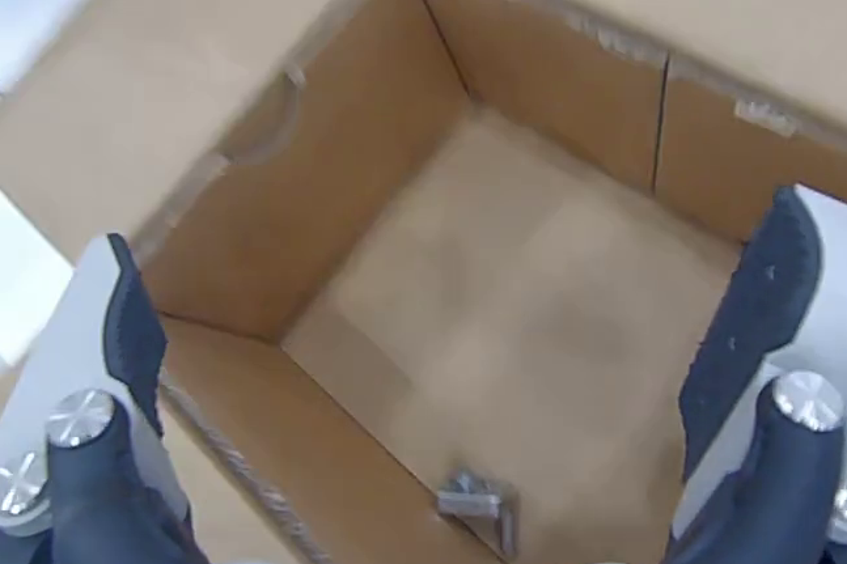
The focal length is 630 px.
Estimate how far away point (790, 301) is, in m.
0.086
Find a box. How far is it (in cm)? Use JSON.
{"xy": [435, 196], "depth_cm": 42.6}
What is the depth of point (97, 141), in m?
0.302
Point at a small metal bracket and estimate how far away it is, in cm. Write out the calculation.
Pixel: (487, 508)
Edges: (447, 481), (517, 530)
Size in the image = √((517 − 447)² + (530 − 481)²) = 85 px
Real size ≈ 4.7 cm
Depth = focal length × real size ÷ size in the image = 630 × 4.7 ÷ 85 = 34.8 cm
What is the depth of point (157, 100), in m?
0.303
